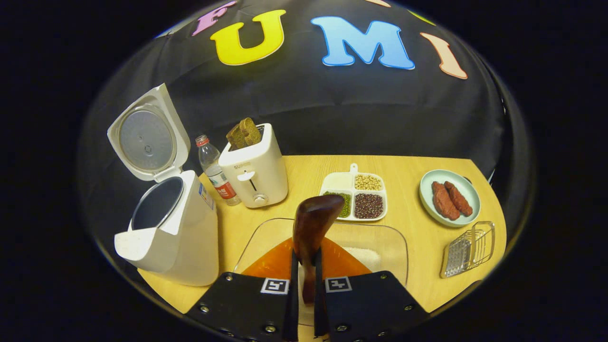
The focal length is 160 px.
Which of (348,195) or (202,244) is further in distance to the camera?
(348,195)

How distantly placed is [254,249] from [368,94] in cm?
60.6

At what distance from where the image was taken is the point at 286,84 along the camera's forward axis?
0.438 m

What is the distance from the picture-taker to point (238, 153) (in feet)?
0.949

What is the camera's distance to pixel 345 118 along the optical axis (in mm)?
497

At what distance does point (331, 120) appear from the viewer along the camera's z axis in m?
0.512

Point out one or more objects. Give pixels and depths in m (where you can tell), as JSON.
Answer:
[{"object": "wooden spoon", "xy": [311, 232], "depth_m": 0.084}, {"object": "rice cooker", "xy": [166, 232]}, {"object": "clear glass dish", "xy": [384, 237]}]

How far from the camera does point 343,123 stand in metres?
0.510

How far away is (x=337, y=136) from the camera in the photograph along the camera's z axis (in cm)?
54.4

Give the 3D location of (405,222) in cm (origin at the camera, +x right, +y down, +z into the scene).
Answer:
(21.2, 11.4, 25.4)

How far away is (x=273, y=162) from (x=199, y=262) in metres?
0.270

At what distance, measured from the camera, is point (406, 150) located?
1.698ft

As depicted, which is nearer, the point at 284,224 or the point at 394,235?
the point at 394,235

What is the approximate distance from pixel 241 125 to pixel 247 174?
130 millimetres

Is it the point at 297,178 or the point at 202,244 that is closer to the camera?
the point at 202,244

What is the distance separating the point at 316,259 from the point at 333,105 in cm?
51.9

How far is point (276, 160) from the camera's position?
0.340 metres

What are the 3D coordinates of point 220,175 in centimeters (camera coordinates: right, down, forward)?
(-19.7, 0.3, 31.7)
